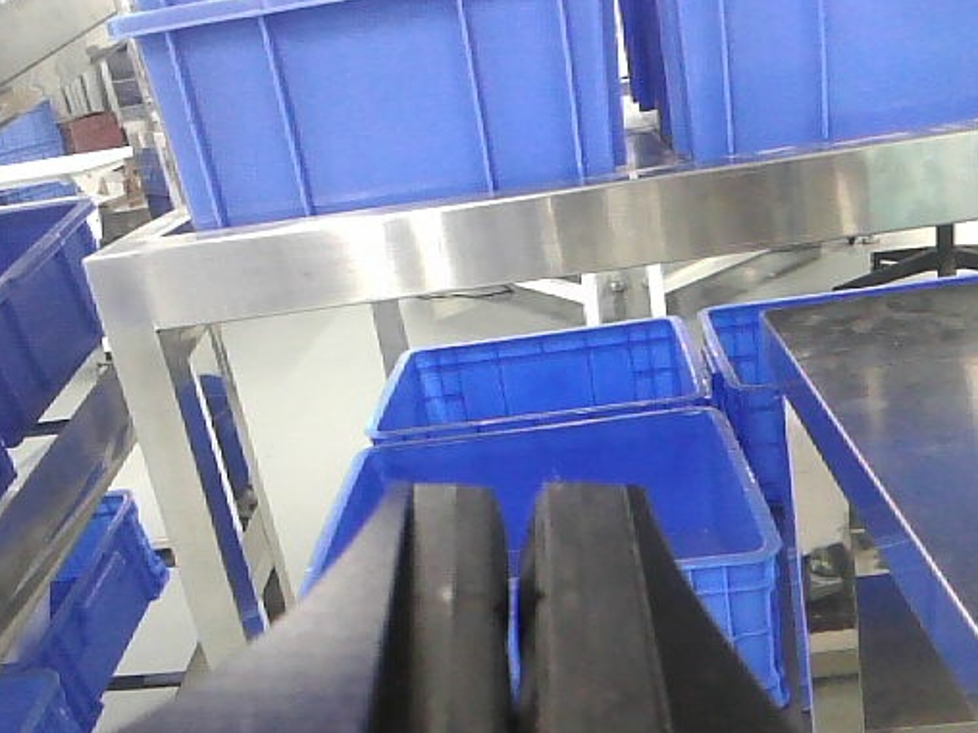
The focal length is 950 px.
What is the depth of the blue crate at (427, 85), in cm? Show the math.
Real size ≈ 31.5 cm
Edges: (168, 129), (614, 54)
Size in pixels = √((614 - 168)² + (129 - 54)²) = 452 px
Distance = focal length × real size / size in pixels = 950 × 31.5 / 452 = 66.2 cm
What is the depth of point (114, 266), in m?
0.65
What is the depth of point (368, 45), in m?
0.64
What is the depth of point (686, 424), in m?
1.11
